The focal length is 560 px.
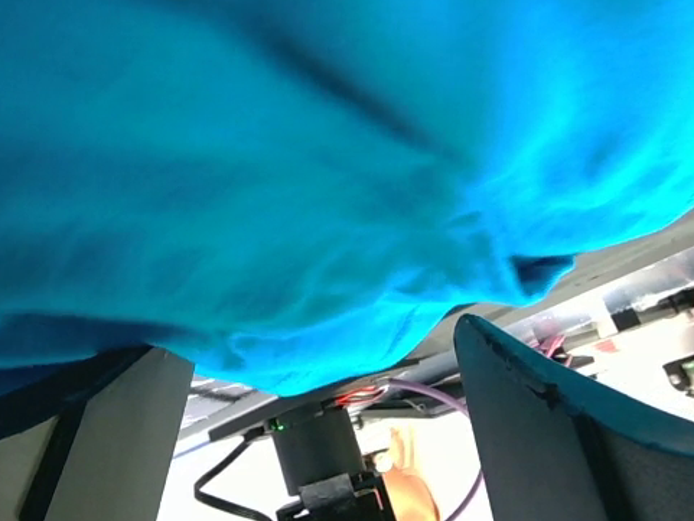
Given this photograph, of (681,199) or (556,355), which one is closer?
(681,199)

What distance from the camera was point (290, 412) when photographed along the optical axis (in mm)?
421

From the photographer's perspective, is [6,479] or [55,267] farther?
[55,267]

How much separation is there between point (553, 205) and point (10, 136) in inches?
4.15

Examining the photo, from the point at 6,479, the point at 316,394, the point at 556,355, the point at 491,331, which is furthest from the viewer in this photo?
the point at 556,355

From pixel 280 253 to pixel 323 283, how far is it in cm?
1.8

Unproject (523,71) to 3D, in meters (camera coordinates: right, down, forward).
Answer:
(0.028, -0.030, 0.088)

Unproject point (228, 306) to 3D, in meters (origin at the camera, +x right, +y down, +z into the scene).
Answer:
(-0.026, 0.010, 0.121)

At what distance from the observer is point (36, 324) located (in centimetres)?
9.8

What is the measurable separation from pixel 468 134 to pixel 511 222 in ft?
0.125

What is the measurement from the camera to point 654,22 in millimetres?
87

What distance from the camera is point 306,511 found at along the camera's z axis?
39.9 centimetres

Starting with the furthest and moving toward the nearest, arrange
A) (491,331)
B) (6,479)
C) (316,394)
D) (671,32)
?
(316,394) → (491,331) → (671,32) → (6,479)

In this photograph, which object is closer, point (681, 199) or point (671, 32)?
point (671, 32)

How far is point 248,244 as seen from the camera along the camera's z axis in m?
0.106

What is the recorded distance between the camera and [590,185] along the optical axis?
120mm

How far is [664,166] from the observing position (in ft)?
0.410

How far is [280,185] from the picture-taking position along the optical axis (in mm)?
95

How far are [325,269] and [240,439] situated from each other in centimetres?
40.8

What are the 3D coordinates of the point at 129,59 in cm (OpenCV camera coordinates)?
(-2.7, -2.5, 6.8)

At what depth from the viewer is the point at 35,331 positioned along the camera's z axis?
0.325 ft

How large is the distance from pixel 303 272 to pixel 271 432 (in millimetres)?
336

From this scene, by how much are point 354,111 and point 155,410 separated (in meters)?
0.076
